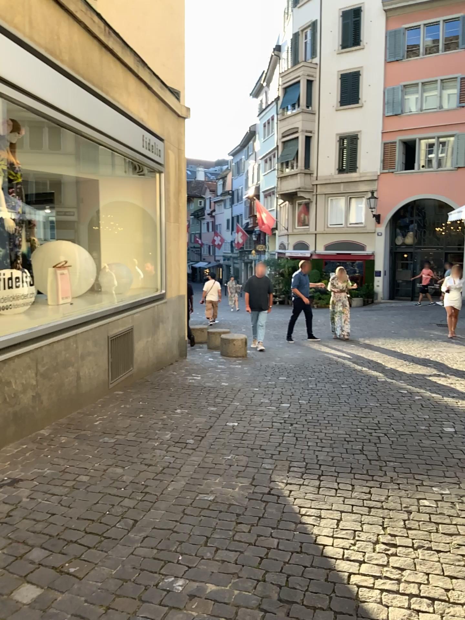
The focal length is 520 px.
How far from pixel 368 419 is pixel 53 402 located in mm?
2869

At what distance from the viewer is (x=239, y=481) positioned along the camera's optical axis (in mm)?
3404

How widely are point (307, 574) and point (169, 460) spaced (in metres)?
1.62

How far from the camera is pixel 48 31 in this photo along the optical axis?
434 cm

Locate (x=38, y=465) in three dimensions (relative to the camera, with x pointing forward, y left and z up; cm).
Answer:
(349, 130, -109)

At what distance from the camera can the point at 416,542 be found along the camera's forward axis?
2.66 metres

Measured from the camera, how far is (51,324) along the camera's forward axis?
176 inches

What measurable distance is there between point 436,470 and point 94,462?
2.41 m

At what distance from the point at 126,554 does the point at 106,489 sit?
77cm

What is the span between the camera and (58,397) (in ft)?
15.1

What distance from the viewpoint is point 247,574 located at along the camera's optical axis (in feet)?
7.67

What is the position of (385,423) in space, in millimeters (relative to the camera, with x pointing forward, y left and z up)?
(4703, -1396, -1097)

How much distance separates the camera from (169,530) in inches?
107

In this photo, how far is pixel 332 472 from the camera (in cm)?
361

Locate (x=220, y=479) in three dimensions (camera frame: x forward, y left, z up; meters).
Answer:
(3.44, 0.07, -1.17)

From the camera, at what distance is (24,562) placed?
2340 millimetres
